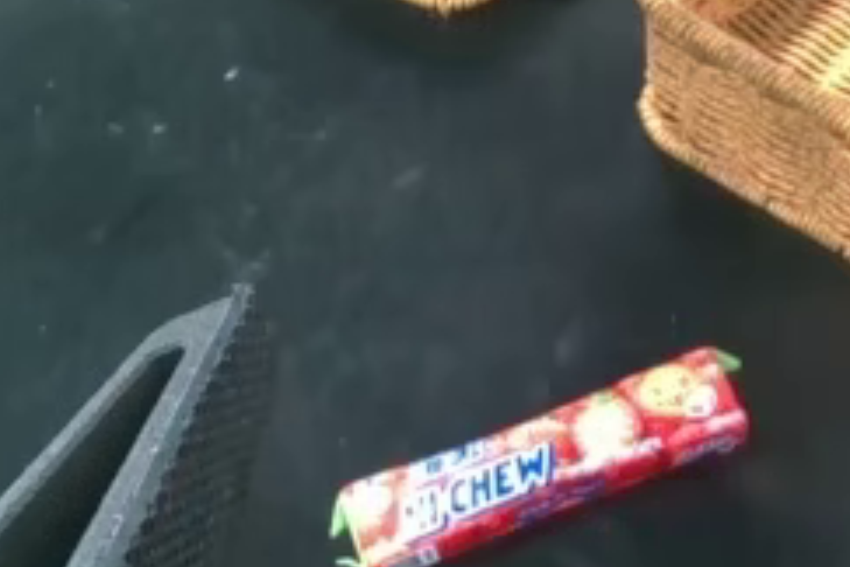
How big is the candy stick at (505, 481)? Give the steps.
Actual size: about 12.8 cm
Edges: (350, 541), (739, 392)
Size in the image = sqrt((739 - 350)^2 + (541 - 392)^2) = 417 px
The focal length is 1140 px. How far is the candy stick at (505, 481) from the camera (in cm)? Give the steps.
Distance from the camera = focal length * actual size / size in the image = 1140 * 12.8 / 417 = 35.0 cm
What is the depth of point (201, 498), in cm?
10.7
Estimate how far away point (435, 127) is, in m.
0.441
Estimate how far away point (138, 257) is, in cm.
41.8
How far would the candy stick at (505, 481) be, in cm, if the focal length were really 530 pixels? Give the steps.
Distance from the camera = focal length * actual size / size in the image = 530 * 12.8 / 417 = 16.3 cm
